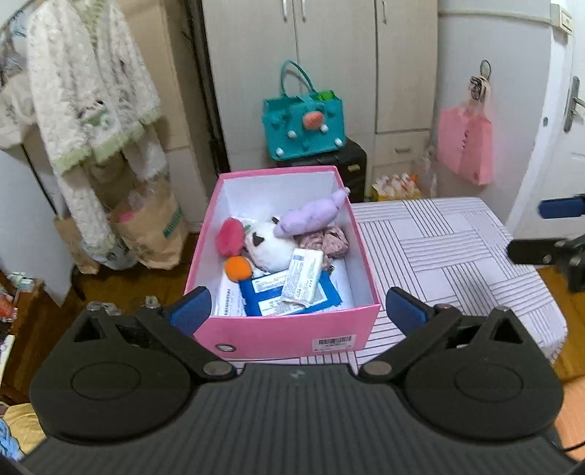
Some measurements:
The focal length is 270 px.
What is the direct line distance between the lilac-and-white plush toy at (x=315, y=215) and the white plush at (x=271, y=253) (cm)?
About 8.5 centimetres apart.
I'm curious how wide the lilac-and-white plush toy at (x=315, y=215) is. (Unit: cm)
4.2 centimetres or so.
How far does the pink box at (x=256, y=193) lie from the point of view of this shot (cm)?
Its depth is about 48.7 centimetres.
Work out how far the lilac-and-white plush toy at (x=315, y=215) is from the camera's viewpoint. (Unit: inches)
15.0 inches or so.
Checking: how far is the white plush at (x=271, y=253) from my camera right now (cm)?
The camera is 39.5 centimetres from the white plush at (x=271, y=253).
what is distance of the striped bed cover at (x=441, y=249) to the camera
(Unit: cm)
Maybe 44.2 centimetres.
